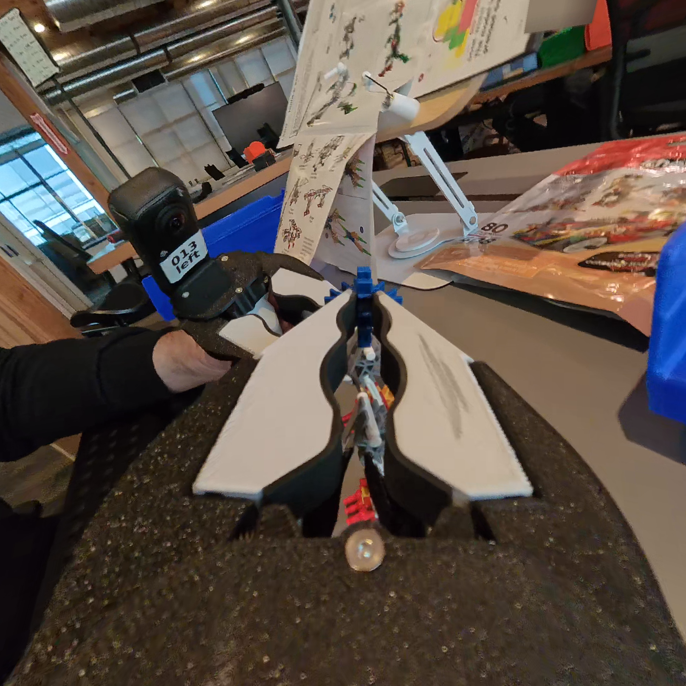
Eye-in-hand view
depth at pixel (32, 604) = 27.1 cm.
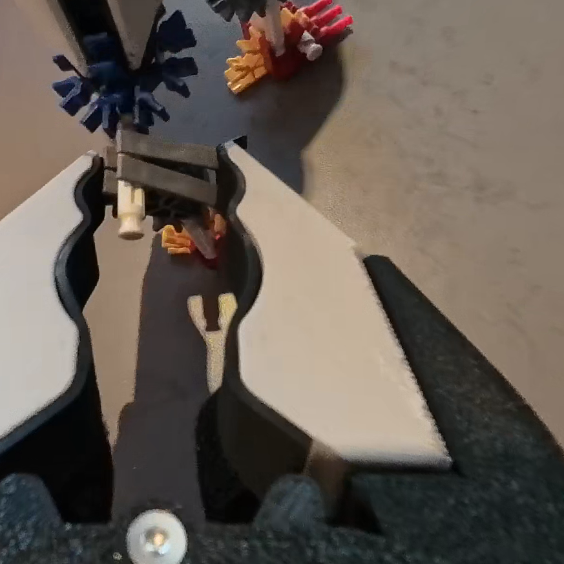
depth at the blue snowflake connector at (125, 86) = 11.4 cm.
